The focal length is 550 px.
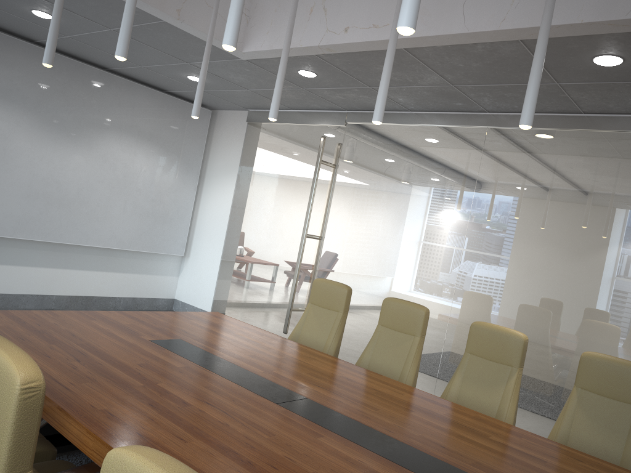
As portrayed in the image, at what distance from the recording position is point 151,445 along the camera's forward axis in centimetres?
214

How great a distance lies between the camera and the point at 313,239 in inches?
298

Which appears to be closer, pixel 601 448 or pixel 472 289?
pixel 601 448

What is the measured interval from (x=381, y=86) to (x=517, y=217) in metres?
2.88

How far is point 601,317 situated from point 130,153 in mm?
6523

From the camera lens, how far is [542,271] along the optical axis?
5599 mm

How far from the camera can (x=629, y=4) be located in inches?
132

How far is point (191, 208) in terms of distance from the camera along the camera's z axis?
9.11 m

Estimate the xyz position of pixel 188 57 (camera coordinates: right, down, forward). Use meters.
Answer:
(-1.47, -2.06, 6.29)

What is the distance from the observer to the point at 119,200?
8112 mm

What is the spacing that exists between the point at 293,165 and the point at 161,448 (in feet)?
20.1

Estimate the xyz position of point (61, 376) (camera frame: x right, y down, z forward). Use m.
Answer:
(-1.25, 0.69, 2.69)

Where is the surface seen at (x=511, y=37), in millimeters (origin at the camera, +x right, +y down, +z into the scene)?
(1428, -1446, 3976)

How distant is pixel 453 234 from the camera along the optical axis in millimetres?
6265

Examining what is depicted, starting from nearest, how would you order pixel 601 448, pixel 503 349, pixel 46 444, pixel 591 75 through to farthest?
pixel 46 444 → pixel 601 448 → pixel 503 349 → pixel 591 75

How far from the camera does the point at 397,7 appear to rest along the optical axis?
12.0 ft

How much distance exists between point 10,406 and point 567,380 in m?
5.26

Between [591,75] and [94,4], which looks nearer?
[591,75]

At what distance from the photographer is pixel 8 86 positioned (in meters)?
6.75

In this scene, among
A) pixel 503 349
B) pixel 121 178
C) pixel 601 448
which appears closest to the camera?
pixel 601 448

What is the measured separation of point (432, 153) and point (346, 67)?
5.50 ft

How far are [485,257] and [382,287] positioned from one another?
1365mm

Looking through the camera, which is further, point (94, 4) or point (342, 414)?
point (94, 4)
